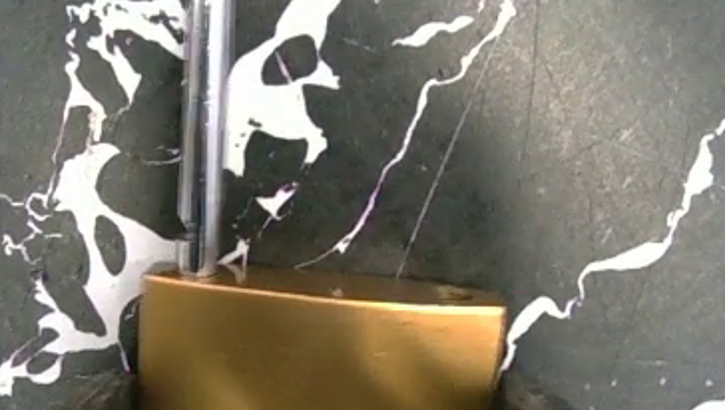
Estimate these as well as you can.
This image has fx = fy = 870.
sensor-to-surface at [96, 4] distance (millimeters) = 137
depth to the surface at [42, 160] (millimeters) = 142
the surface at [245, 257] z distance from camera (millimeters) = 145
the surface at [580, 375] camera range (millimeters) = 149
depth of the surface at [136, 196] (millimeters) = 143
